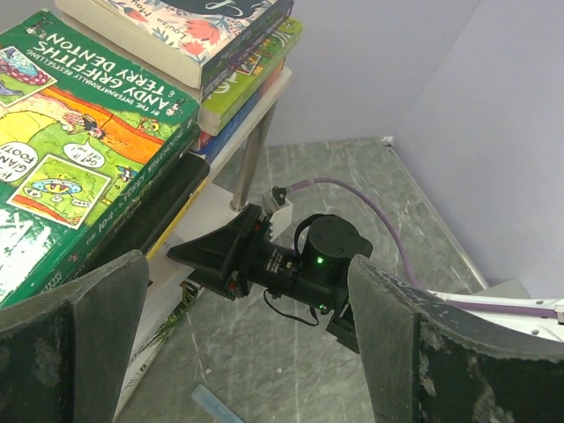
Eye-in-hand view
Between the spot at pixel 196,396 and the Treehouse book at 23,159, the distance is 45.7 cm.
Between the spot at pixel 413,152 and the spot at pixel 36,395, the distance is 103.8 cm.
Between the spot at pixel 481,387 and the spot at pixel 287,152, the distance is 86.7 cm.
